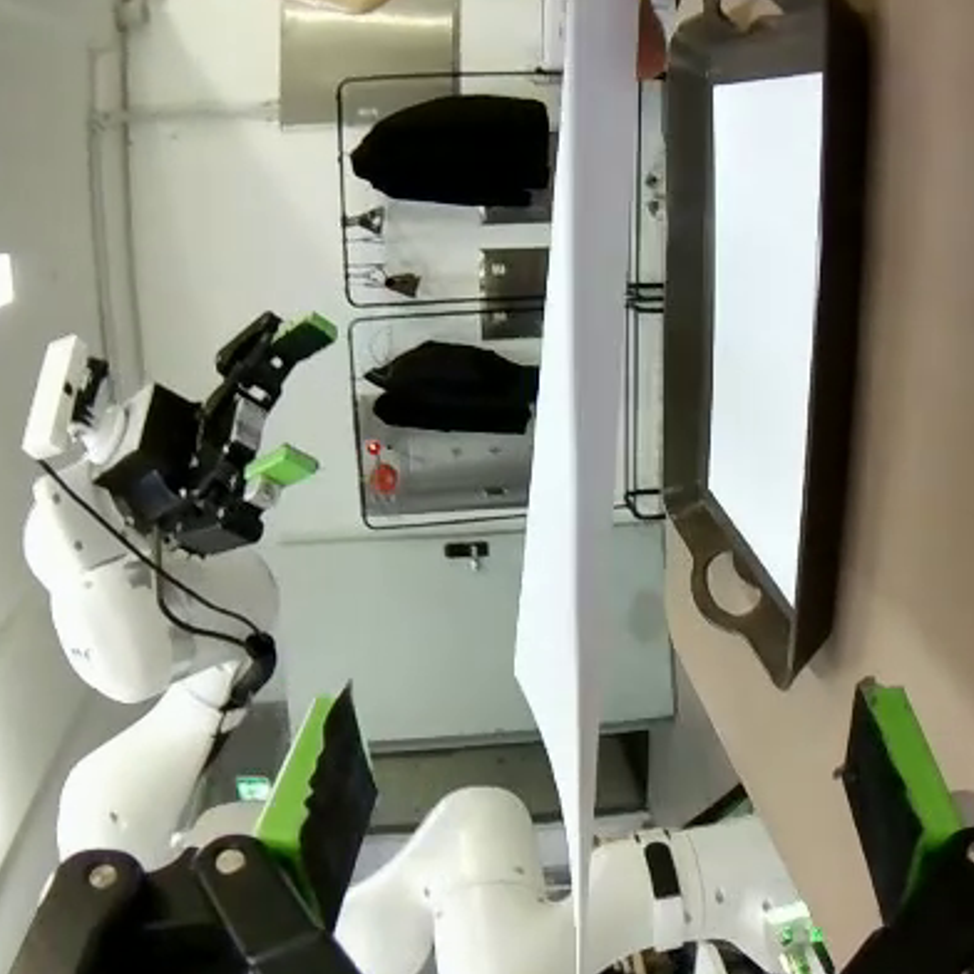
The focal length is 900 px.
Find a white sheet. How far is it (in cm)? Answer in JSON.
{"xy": [769, 122], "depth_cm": 51.3}
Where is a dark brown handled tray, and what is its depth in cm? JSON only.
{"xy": [729, 60], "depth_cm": 56.7}
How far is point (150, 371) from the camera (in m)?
3.881
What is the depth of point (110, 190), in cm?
351.7
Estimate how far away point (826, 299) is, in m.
0.412
